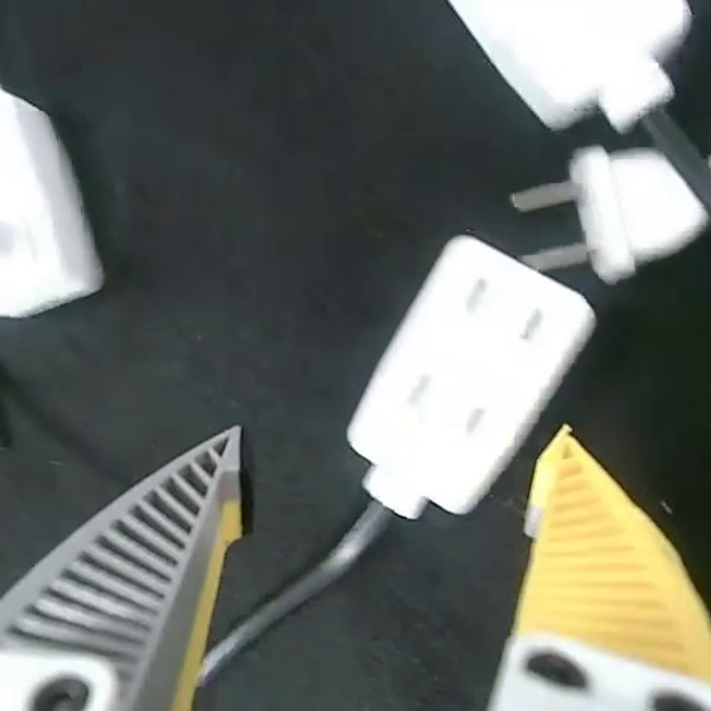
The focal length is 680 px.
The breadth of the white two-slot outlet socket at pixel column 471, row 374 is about 32mm.
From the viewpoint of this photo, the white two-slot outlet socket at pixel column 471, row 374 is 135mm away.
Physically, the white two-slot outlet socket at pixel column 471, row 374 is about 48mm in length.
